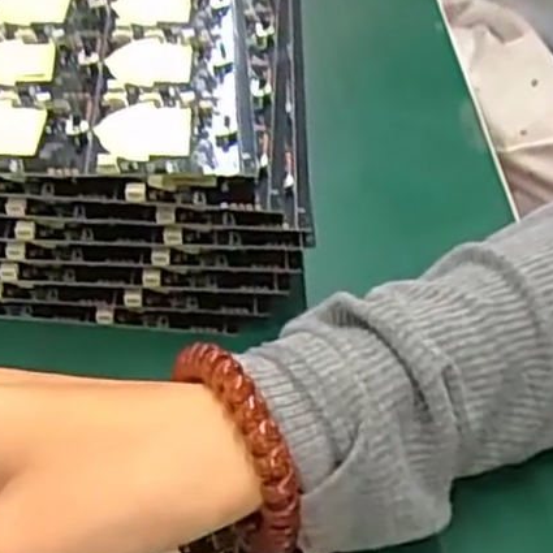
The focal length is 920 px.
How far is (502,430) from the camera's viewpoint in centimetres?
27.2

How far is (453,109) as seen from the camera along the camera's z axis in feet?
1.499

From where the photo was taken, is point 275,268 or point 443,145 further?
point 443,145

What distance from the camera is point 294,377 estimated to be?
0.755 ft

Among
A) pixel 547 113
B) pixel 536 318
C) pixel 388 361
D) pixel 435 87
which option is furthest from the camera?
pixel 547 113

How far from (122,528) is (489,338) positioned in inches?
4.56

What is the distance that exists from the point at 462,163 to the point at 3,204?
210mm

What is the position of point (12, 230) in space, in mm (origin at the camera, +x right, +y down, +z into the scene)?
(-89, -15, 305)

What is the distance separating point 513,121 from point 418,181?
1.220 ft

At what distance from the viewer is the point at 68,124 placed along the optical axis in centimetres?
30.9

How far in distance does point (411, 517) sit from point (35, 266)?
0.155 meters

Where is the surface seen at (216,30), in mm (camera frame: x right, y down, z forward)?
(-24, -98, 369)

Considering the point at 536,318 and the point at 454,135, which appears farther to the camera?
the point at 454,135

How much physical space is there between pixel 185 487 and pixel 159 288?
4.72 inches

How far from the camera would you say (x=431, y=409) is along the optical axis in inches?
9.40

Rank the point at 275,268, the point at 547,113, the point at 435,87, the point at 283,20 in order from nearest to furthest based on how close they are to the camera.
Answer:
1. the point at 275,268
2. the point at 283,20
3. the point at 435,87
4. the point at 547,113

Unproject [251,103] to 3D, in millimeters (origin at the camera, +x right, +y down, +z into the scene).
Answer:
(-9, -64, 342)

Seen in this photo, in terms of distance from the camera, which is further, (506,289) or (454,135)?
(454,135)

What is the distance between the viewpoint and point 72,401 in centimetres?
22.2

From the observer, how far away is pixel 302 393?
227mm

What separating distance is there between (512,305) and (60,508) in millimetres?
140

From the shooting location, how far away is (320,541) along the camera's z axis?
0.238 m

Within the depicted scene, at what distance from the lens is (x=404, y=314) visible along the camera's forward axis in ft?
0.834
